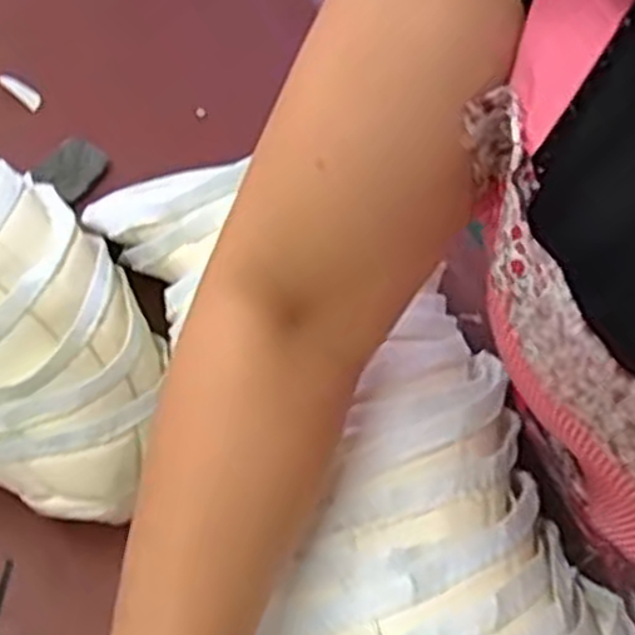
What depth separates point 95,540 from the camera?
566mm

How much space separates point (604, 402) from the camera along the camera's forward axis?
27.8cm

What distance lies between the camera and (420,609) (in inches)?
16.43

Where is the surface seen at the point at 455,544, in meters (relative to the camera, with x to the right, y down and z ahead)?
(0.061, 0.107, 0.439)

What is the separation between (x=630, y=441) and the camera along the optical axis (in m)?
0.28

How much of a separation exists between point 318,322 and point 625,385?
0.481ft

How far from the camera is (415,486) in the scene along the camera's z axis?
45.1cm

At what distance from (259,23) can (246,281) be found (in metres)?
0.69

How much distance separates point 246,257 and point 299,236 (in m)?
0.02

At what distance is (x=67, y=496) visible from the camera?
1.691ft

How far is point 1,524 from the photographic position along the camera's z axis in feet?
1.81

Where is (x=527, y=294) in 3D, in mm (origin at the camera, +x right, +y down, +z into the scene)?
(64, -7, 298)

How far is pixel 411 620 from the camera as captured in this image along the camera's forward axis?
1.361ft

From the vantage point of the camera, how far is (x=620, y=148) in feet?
0.85

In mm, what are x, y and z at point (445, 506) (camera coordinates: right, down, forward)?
(58, 92, 449)
